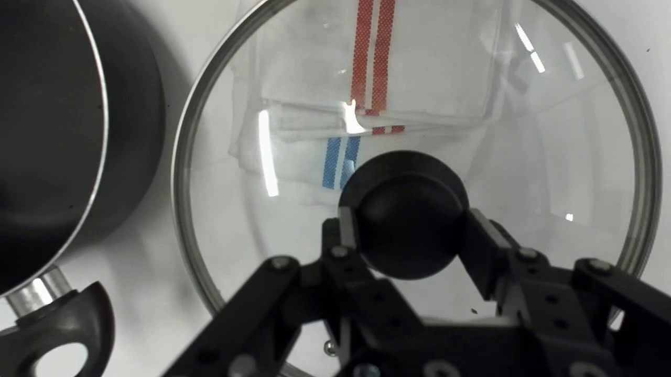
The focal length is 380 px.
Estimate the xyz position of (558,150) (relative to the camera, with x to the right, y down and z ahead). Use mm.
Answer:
(175, -32, 305)

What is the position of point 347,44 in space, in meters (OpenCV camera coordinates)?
(0.008, -0.104, 0.274)

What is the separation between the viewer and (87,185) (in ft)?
1.064

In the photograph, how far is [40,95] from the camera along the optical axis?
31.2 cm

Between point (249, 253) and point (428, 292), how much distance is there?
0.526ft

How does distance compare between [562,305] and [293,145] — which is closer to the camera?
[562,305]

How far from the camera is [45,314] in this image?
220 mm

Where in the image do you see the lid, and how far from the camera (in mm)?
(550, 157), 306 mm

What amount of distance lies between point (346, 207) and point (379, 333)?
0.265 ft

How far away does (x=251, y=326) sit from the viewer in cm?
9.1

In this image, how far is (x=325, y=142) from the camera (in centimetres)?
29.3

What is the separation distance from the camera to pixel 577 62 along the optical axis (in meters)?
0.291

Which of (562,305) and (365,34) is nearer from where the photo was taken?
(562,305)

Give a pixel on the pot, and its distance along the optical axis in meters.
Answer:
(131,120), 0.232 meters

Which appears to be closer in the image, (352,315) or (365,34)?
(352,315)

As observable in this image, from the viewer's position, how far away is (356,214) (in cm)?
16.6

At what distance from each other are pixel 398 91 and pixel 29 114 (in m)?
0.298

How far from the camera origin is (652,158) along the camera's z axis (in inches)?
7.81

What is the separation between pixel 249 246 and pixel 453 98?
203 mm
